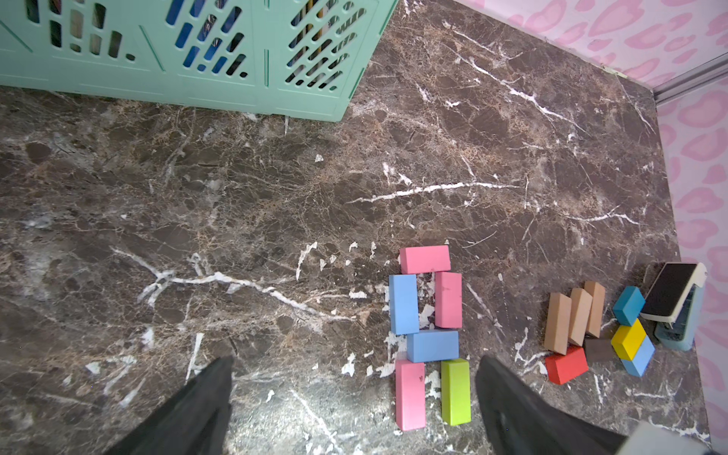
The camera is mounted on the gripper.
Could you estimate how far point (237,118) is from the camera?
The camera is separated from point (237,118) by 26.8cm.

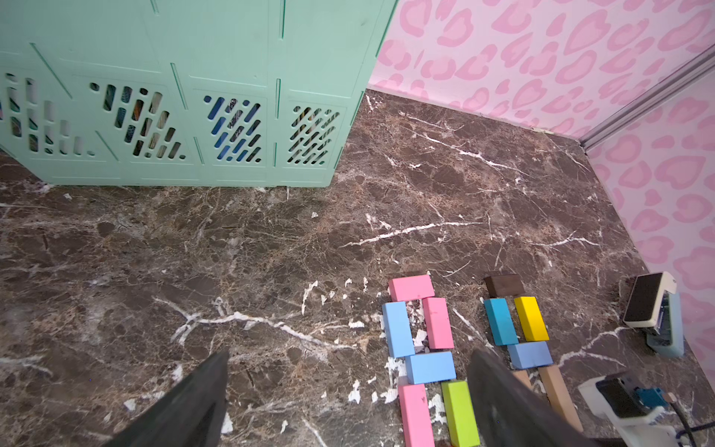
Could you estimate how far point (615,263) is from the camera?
The camera is separated from point (615,263) by 51.6cm.

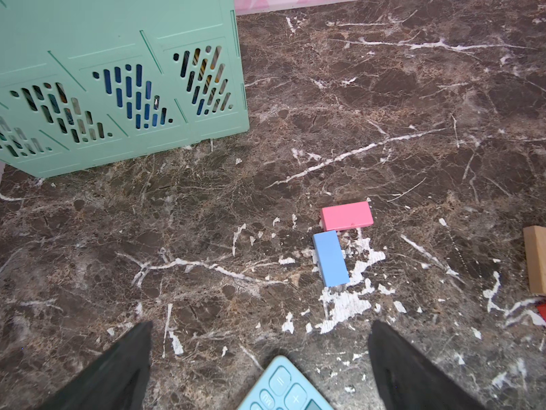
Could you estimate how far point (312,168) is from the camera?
The camera is separated from point (312,168) by 33.3cm.

